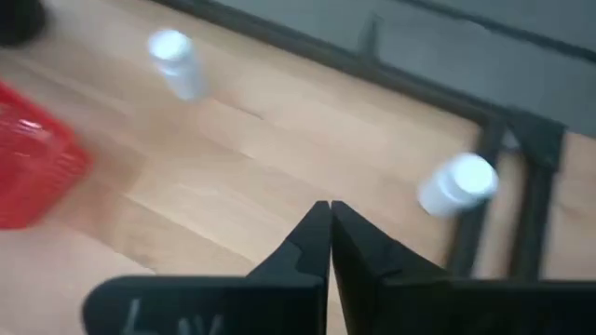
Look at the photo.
From the end effector fingertips to the white pill bottle at 170,45 it is 0.27 m.
The horizontal offset in the image from the tool tip to the red basket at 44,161 is 0.23 m left.
The white cap at 462,184 is located 0.19 m from the end effector's fingertips.
